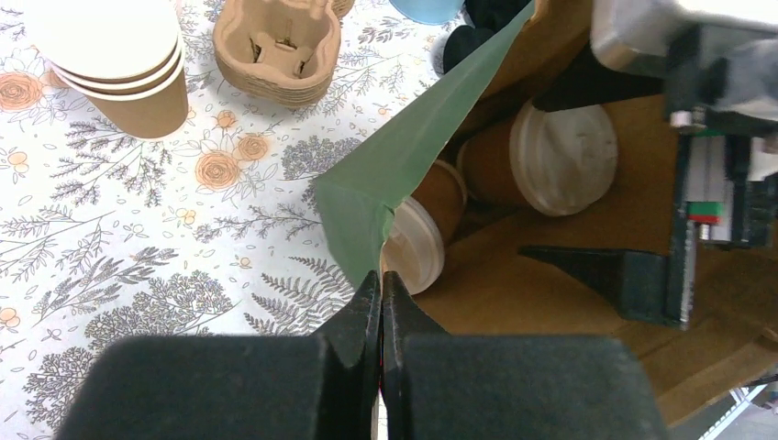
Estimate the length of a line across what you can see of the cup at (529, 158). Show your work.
Actual size ≈ 12.1 cm
Edges: (458, 154), (616, 163)
Apparent size = √((616 − 458)² + (163 − 154)²) = 158 px
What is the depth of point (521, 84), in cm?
26.0
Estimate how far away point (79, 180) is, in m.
0.34
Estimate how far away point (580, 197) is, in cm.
28.3
